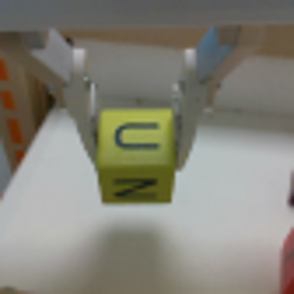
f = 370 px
(1) Can you estimate how wide the small bright yellow block actually is in cm? Just the number.
Solution: 3.9
(2) how big is the small bright yellow block lengthwise
Answer in cm. Just the number.
Solution: 5.6
